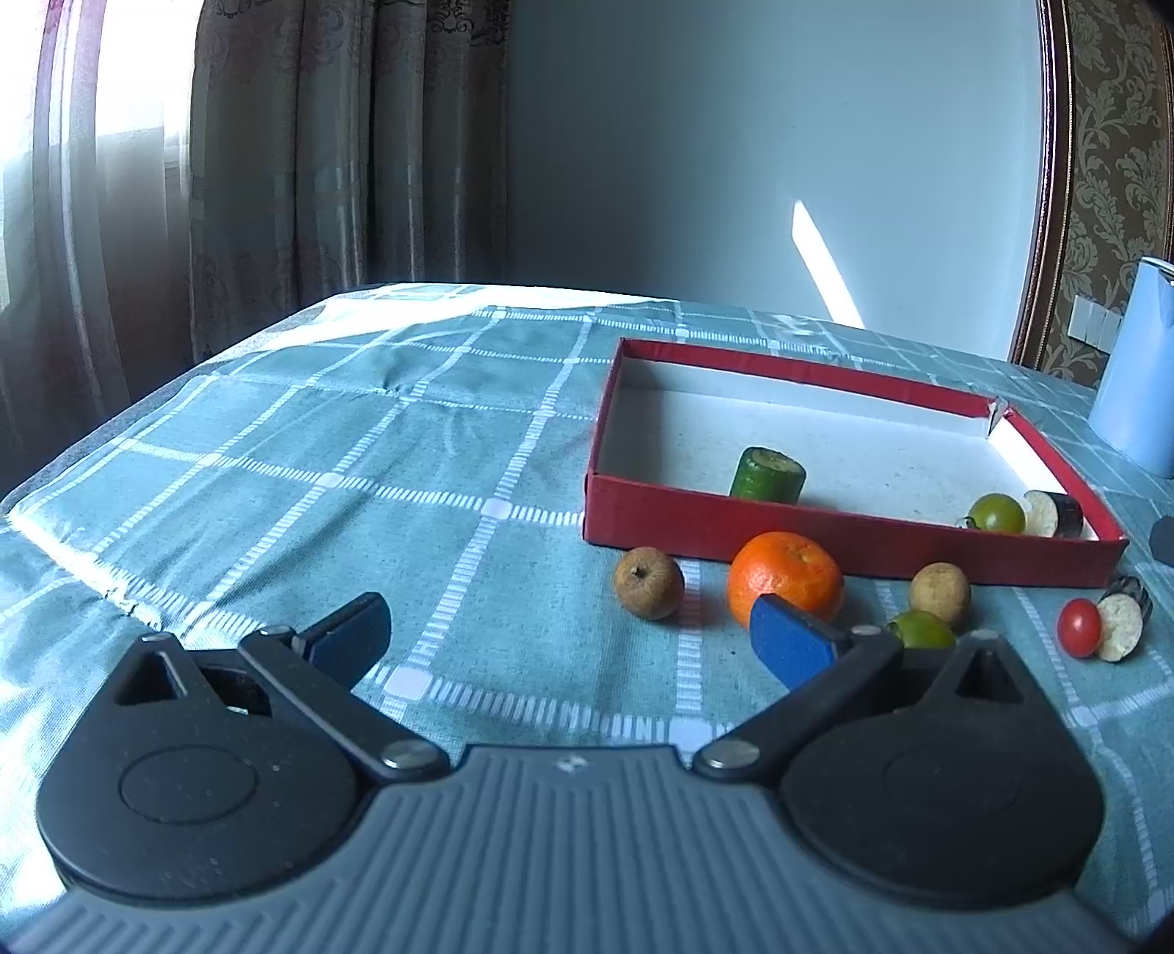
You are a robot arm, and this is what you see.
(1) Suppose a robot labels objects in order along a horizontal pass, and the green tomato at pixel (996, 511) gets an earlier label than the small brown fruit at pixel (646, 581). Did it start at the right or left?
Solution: right
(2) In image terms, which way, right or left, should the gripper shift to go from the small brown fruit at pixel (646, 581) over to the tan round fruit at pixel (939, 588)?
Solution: right
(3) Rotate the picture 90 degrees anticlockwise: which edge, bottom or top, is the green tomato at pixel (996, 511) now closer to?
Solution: top
